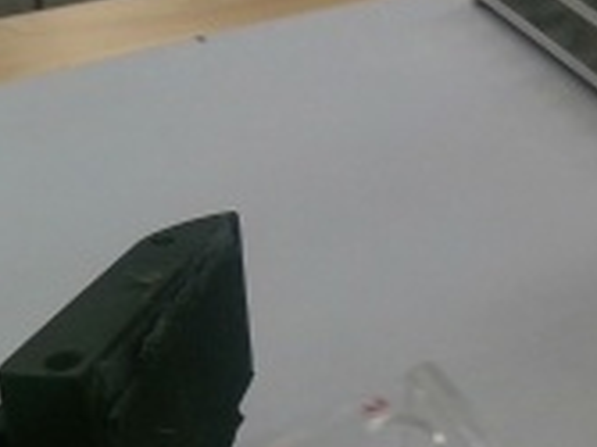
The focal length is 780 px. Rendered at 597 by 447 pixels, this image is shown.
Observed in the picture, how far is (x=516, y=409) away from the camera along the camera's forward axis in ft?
0.809

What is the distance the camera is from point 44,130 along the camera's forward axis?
369 mm

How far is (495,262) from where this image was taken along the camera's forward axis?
0.975 ft

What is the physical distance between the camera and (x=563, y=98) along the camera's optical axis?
0.380 meters

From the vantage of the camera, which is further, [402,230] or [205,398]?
[402,230]

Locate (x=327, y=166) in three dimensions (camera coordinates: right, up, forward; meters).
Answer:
(0.014, 0.025, 0.344)

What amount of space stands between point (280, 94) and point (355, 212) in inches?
3.59

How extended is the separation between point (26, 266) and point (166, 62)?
0.143 m

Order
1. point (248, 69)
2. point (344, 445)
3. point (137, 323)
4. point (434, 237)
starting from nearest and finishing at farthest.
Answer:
1. point (137, 323)
2. point (344, 445)
3. point (434, 237)
4. point (248, 69)

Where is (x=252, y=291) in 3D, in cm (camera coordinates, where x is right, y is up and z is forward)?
(-1.5, -2.5, 29.2)

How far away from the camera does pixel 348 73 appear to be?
399 millimetres

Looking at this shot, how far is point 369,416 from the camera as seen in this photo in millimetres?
167

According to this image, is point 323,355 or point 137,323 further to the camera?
point 323,355

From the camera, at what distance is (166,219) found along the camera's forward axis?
0.323 meters

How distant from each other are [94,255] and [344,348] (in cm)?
10.3

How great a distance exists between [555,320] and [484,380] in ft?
0.134

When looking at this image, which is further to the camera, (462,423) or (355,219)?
(355,219)

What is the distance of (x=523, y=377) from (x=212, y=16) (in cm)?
31.5

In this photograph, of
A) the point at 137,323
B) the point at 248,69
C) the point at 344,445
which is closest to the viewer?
the point at 137,323

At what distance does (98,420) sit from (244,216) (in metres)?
0.254

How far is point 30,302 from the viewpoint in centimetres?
29.3

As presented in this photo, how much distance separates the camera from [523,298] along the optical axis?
28.3 centimetres

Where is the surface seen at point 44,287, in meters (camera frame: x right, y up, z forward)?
(-0.087, -0.023, 0.298)
